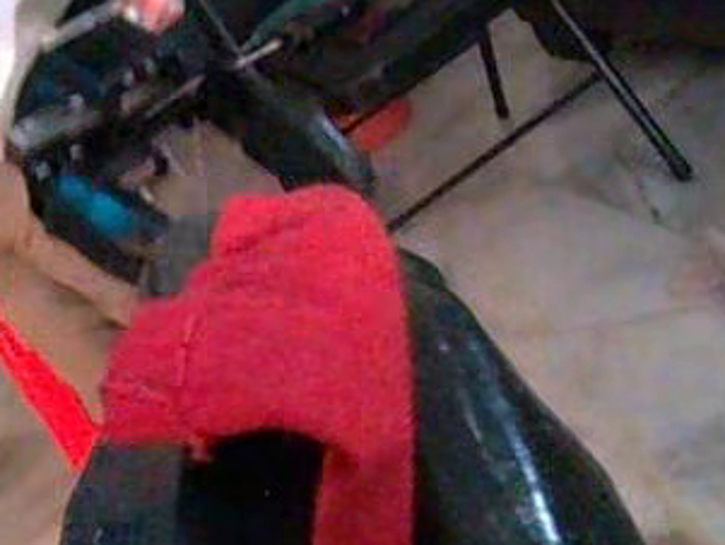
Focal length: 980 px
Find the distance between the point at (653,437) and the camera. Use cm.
107.3

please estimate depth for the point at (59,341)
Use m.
0.986

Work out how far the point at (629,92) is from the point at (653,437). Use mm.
477

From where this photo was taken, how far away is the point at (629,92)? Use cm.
132.4

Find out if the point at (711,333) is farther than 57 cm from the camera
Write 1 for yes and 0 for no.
1

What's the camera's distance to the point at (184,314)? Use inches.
2.5

